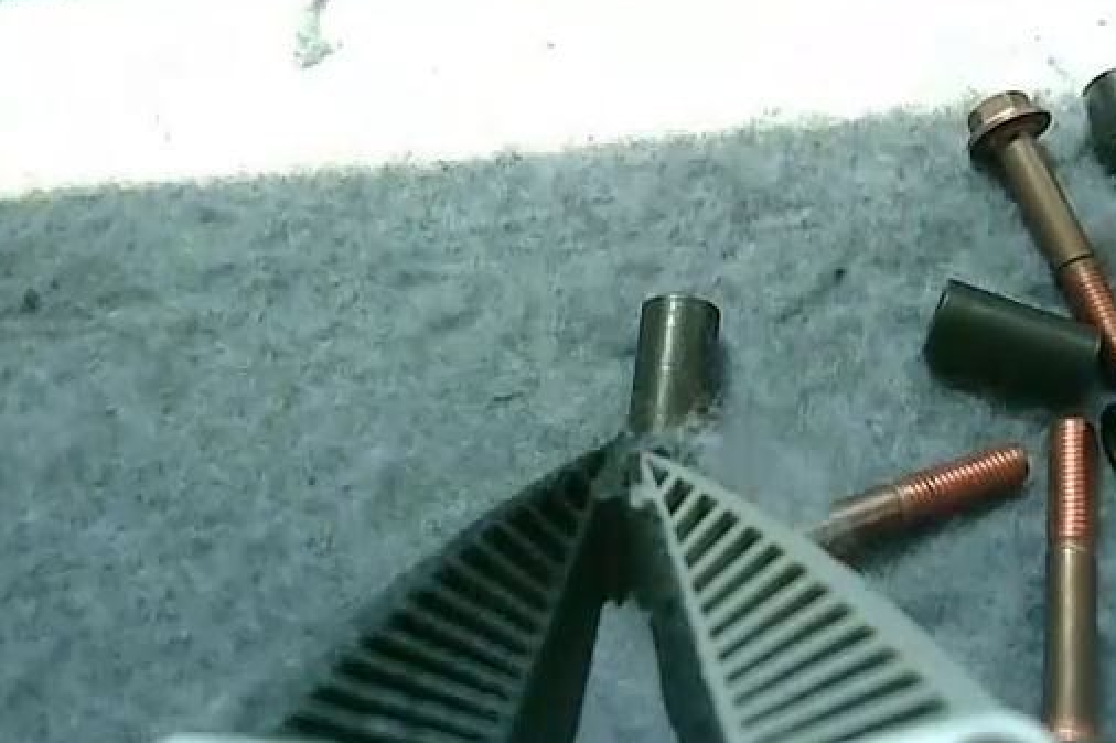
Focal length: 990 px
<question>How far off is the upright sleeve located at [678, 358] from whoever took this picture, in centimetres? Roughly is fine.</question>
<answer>Relative to the camera, the upright sleeve located at [678, 358] sits at a depth of 22 cm.</answer>
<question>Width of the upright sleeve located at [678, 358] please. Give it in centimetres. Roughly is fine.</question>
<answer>A grasp on the upright sleeve located at [678, 358] requires a jaw opening of about 2 cm.</answer>
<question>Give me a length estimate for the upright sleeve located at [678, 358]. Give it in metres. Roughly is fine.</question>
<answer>Judging from the image, the upright sleeve located at [678, 358] is about 0.03 m long.</answer>
